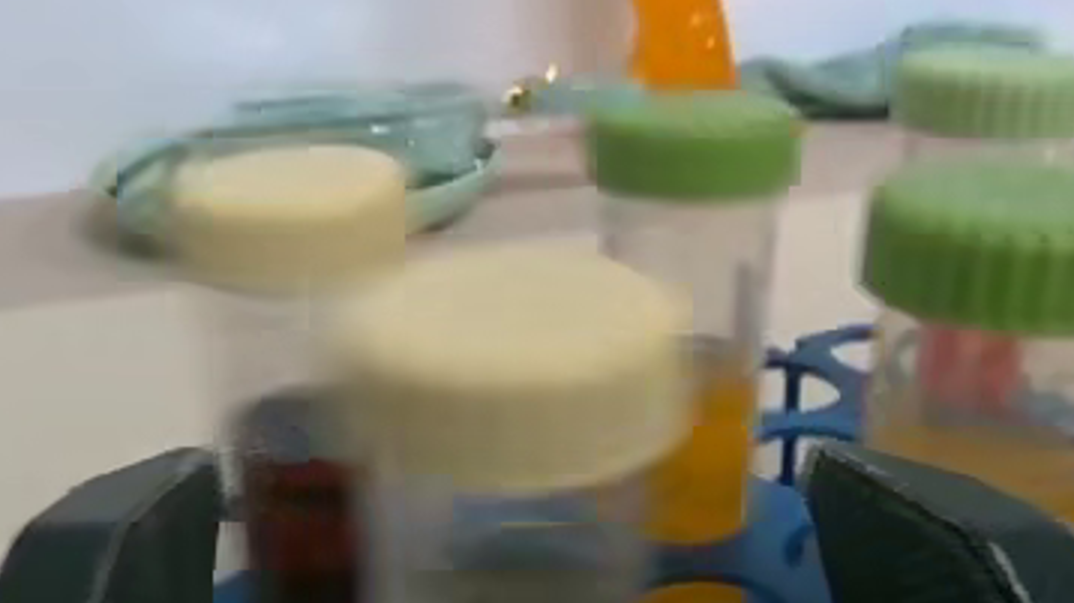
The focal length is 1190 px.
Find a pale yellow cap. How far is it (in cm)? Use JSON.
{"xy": [508, 370], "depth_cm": 10.0}
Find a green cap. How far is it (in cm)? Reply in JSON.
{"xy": [1036, 250], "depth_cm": 13.0}
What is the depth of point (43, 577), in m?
0.076
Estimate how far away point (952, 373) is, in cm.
14.1
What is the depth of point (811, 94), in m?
0.681
